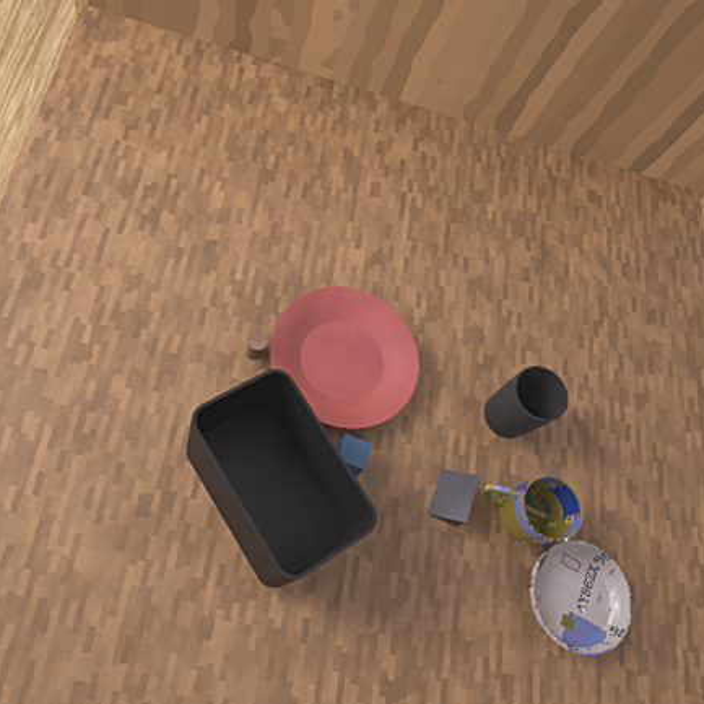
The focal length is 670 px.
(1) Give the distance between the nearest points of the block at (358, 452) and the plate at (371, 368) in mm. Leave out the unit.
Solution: 12
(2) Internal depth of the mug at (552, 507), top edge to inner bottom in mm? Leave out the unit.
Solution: 64
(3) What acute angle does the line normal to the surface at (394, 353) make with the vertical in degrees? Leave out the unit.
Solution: 25
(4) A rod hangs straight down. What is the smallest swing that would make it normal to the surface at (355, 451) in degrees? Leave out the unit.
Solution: 0
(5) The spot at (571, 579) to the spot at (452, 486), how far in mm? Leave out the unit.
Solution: 193
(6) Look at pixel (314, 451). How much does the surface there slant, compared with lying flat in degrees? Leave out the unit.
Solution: 90
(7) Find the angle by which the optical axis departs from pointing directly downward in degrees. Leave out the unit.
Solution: 29
